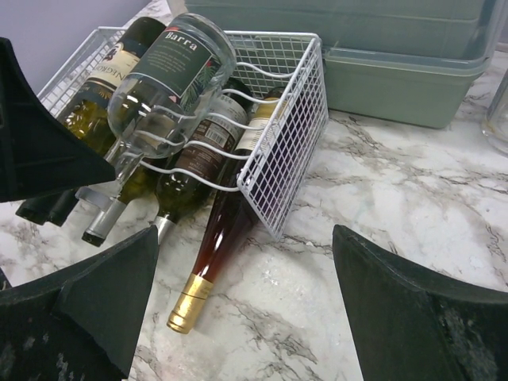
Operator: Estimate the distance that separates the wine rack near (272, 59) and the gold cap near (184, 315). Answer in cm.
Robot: approx. 32.5 cm
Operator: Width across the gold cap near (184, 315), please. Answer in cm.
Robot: approx. 2.7 cm
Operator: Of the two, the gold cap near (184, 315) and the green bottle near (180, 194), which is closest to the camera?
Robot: the gold cap
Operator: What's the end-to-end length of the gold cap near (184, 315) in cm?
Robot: approx. 6.2 cm
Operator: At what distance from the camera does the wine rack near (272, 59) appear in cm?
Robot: approx. 39.4 cm
